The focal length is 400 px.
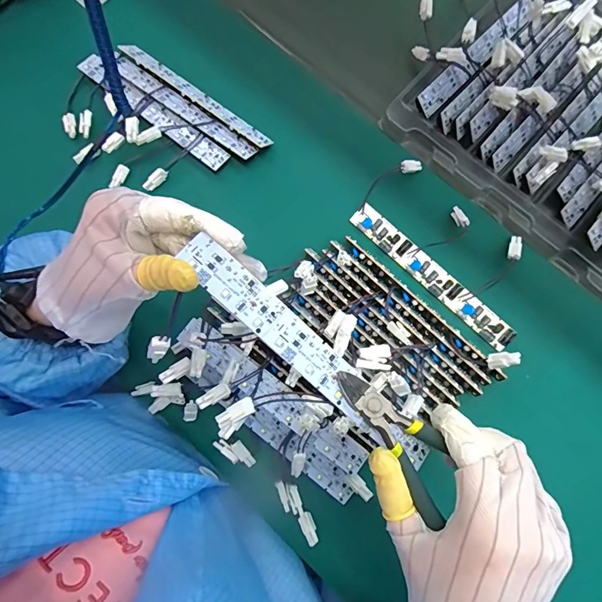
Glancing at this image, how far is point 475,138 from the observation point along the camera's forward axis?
41.0cm

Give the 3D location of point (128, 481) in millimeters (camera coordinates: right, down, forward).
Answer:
(-101, 106, 238)

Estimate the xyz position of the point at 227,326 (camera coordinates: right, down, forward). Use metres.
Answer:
(-0.062, 0.022, 0.343)

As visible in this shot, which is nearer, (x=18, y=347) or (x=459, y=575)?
(x=459, y=575)

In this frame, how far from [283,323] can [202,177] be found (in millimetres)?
255

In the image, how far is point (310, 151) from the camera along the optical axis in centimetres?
41.9

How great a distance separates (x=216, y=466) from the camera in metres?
0.373

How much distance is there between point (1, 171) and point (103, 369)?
0.475m

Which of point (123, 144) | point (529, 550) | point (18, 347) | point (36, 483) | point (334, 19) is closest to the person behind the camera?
point (529, 550)

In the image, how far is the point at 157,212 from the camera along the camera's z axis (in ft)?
0.729

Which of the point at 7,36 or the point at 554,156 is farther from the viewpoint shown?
the point at 7,36

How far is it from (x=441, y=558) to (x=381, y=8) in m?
0.769

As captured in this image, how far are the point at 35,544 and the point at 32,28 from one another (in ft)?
1.890

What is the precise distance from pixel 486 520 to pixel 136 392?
0.311 m

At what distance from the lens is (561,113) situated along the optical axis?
0.407 meters

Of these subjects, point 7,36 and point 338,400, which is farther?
point 7,36

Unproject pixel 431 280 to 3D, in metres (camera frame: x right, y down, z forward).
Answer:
(0.127, -0.020, 0.389)

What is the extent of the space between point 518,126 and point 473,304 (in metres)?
0.194

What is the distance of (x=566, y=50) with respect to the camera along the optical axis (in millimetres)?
425

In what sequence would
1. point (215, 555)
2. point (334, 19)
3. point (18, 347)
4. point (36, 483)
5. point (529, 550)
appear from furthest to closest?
point (334, 19) → point (18, 347) → point (215, 555) → point (36, 483) → point (529, 550)

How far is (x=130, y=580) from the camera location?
0.734 ft

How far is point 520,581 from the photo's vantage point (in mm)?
188

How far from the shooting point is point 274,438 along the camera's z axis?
1.201ft
